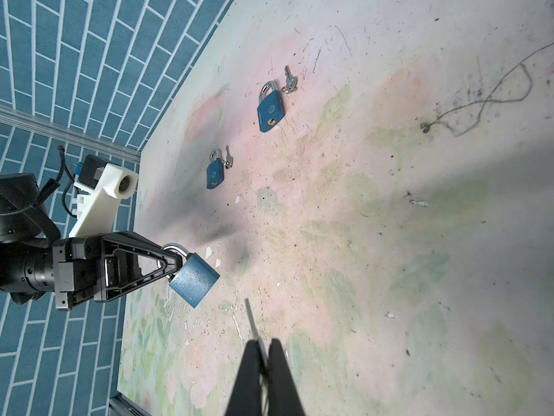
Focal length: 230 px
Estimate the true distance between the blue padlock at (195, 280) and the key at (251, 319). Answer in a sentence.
The segment joining the blue padlock at (195, 280) and the key at (251, 319) has a length of 8.7 cm.
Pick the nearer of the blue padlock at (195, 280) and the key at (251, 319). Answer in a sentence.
Checking the blue padlock at (195, 280) against the key at (251, 319), the one with less depth is the blue padlock.
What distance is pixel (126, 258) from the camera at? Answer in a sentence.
From where the picture was taken, pixel (126, 258) is about 23.2 cm away.
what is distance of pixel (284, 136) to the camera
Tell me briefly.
Along the camera's viewing axis, pixel (284, 136) is 29.3 cm out.
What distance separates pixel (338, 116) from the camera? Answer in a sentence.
In this image, the depth of pixel (338, 116) is roughly 24.3 cm.
